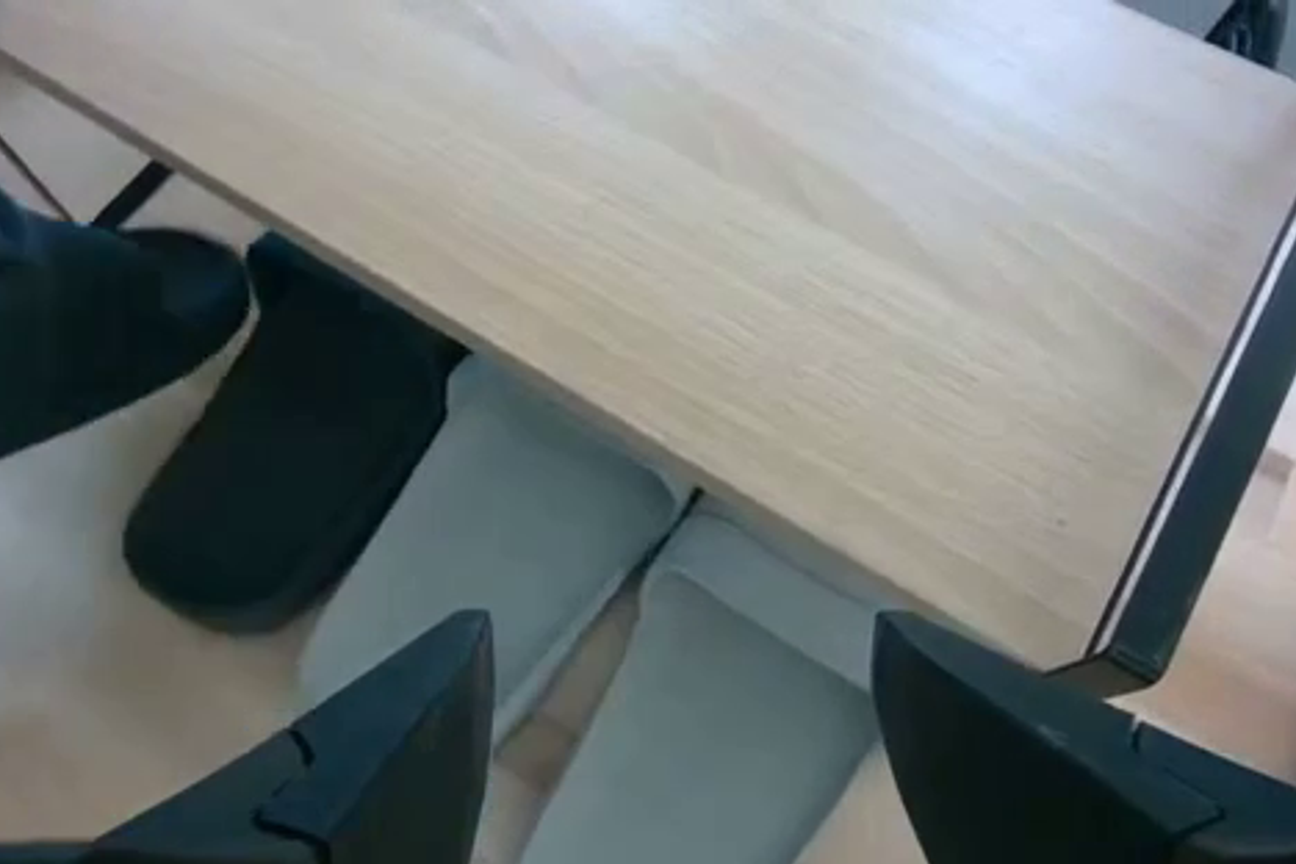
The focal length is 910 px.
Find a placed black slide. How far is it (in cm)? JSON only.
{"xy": [272, 494], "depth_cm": 34.6}
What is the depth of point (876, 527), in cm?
20.7
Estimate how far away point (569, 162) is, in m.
0.24
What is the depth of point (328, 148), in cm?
24.3
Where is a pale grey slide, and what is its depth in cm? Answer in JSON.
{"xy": [530, 516], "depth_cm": 32.7}
